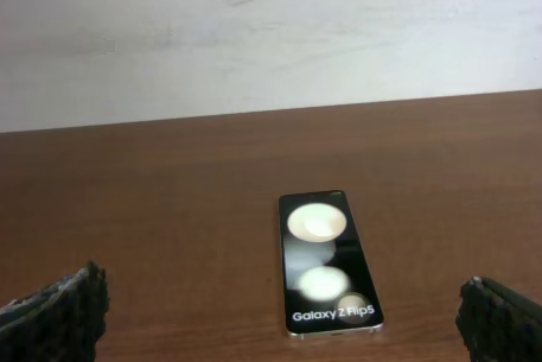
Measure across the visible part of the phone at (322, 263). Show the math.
Real size ≈ 7.0 cm
Edge pixels: (283, 267), (365, 260)
Size in the image = √((365 − 283)² + (267 − 260)²) = 82 px
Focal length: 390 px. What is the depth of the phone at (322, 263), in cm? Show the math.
Distance = focal length × real size ÷ size in the image = 390 × 7.0 ÷ 82 = 33.3 cm
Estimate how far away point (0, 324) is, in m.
0.066
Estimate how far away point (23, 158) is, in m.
0.546
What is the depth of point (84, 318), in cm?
8.6
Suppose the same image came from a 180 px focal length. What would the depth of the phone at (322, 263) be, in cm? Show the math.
Distance = focal length × real size ÷ size in the image = 180 × 7.0 ÷ 82 = 15.4 cm
